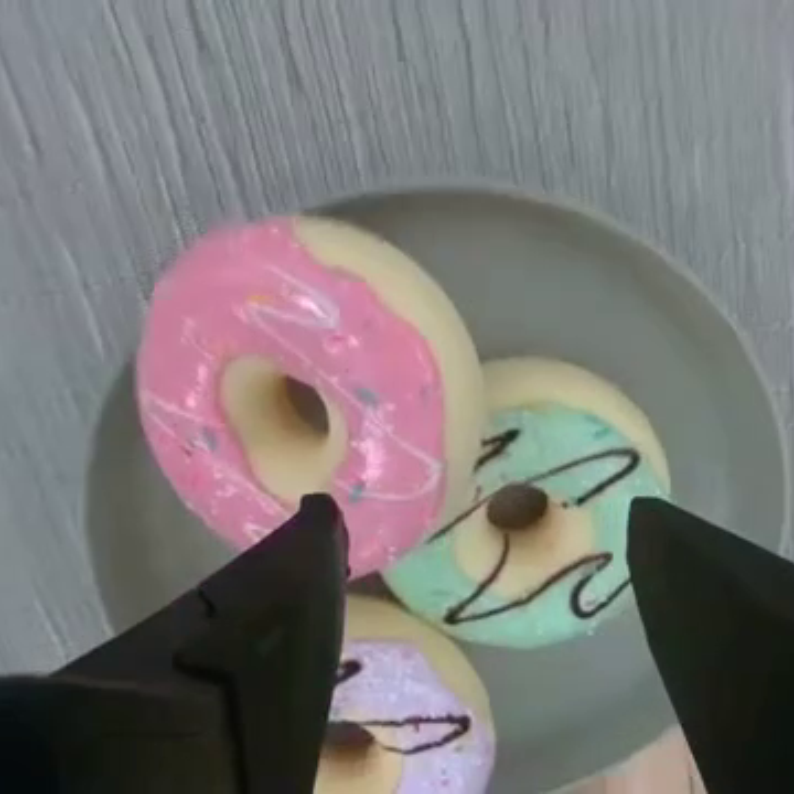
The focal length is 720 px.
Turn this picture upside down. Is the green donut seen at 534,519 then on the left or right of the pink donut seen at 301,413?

left

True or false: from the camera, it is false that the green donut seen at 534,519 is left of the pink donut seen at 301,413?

true

